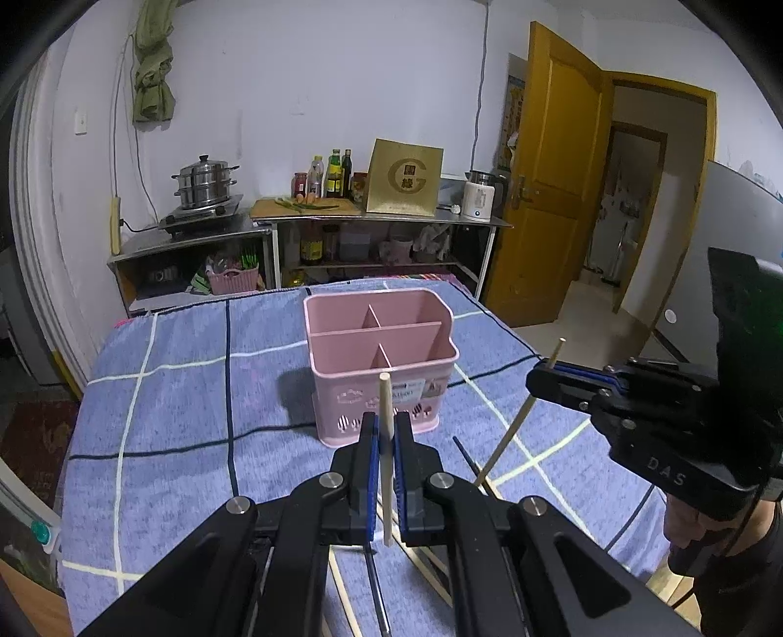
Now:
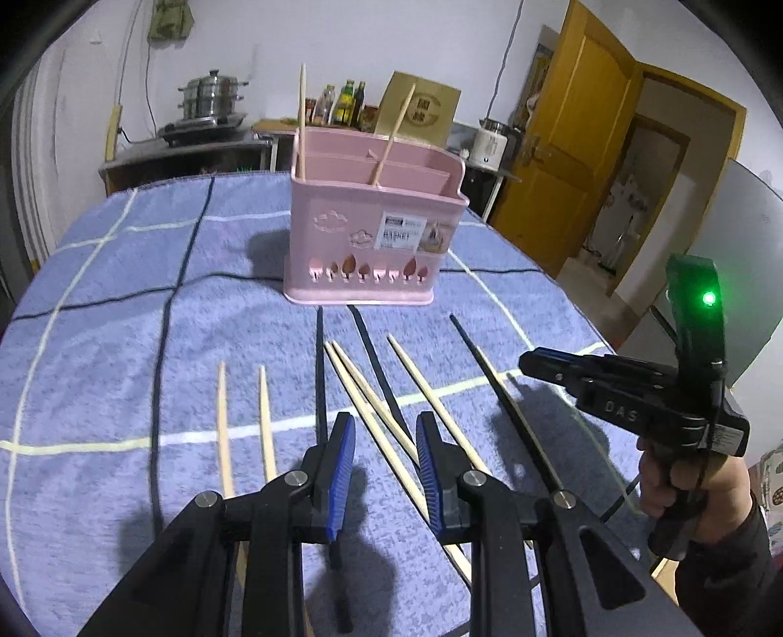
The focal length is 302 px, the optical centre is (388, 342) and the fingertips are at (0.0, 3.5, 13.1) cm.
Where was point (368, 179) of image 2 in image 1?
[373, 364]
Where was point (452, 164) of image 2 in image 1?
[442, 311]
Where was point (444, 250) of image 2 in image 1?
[443, 391]
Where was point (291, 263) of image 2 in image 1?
[322, 418]
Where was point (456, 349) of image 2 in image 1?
[458, 467]
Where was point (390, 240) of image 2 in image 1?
[398, 398]
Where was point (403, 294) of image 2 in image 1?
[414, 426]
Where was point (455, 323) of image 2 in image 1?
[457, 444]
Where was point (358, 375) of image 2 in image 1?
[386, 504]
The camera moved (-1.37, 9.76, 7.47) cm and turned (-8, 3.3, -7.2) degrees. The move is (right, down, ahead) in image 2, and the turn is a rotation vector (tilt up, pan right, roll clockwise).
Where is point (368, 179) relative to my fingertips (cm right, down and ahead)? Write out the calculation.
Match in image 1: (373, 364)
Lens distortion: too large to triangulate
Depth ~ 23.3 cm
Right of the camera ~ -1.7 cm
Down from the camera ~ -14.1 cm
From the fingertips = (right, down, depth) - fingertips = (-1.7, -14.1, 23.3) - (0.0, 3.5, 13.1) = (-1.7, -17.6, 10.2) cm
Between the fingers? no
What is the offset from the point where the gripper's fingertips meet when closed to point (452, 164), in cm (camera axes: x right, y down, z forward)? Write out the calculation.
Match in image 1: (442, 311)
Lens distortion: too large to triangulate
Depth ~ 24.7 cm
Right of the camera ~ 6.2 cm
Down from the camera ~ -17.1 cm
From the fingertips = (right, down, depth) - fingertips = (6.2, -17.1, 24.7) - (0.0, 3.5, 13.1) = (6.2, -20.6, 11.6) cm
Between the fingers? no
